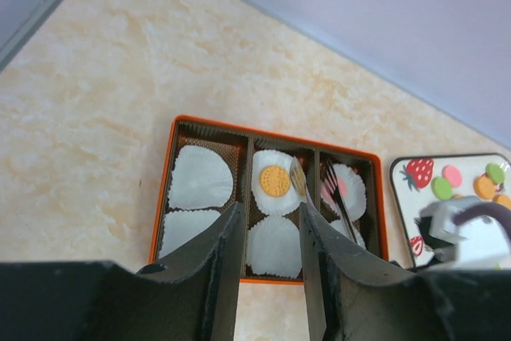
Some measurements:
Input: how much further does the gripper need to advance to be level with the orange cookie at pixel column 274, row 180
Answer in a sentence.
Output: Looking down the gripper's axis, the fingertips are behind the orange cookie at pixel column 274, row 180 by 203mm.
